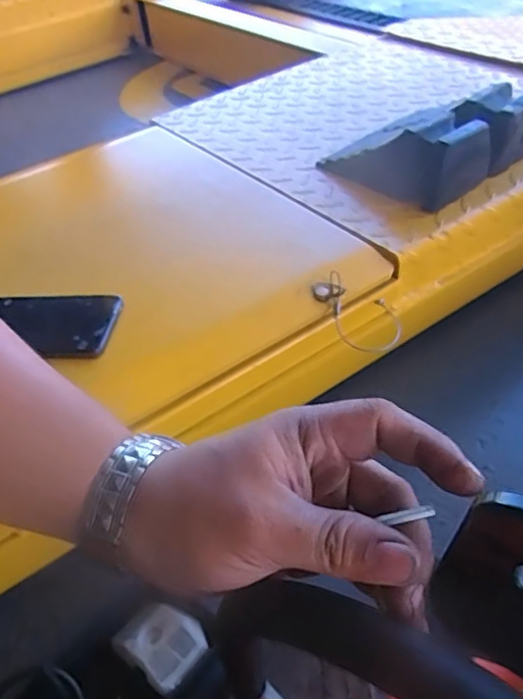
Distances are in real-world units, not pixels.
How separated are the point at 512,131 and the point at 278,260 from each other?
0.275m

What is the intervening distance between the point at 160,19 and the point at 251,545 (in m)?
1.701

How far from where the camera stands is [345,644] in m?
0.214

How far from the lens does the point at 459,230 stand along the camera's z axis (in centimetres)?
58.8

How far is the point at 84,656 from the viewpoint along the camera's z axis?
50.7cm

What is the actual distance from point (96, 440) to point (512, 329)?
25.00 inches

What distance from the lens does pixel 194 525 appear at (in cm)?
22.8

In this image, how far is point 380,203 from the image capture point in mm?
635

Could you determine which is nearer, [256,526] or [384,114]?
[256,526]

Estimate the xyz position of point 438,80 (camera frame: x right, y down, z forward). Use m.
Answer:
(0.251, -0.379, 0.868)

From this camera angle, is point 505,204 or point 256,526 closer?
point 256,526

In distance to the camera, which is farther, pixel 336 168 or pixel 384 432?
pixel 336 168

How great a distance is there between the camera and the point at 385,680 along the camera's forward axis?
20.5 centimetres

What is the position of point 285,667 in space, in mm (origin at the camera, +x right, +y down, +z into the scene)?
(18, 238, 442)

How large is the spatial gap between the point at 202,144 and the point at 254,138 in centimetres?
6.9

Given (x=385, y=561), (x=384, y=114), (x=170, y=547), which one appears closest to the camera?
(x=385, y=561)

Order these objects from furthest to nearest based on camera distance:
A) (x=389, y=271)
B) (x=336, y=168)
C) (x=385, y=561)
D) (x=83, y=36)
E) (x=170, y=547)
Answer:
(x=83, y=36) > (x=336, y=168) > (x=389, y=271) > (x=170, y=547) > (x=385, y=561)

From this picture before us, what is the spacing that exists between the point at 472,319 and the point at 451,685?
2.108 feet

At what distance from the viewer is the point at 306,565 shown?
0.712ft

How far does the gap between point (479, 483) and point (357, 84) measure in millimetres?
805

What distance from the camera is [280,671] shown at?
44.0cm

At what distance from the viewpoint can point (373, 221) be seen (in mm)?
606

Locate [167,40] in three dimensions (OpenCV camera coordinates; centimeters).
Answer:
(-24.8, -81.5, 163.5)
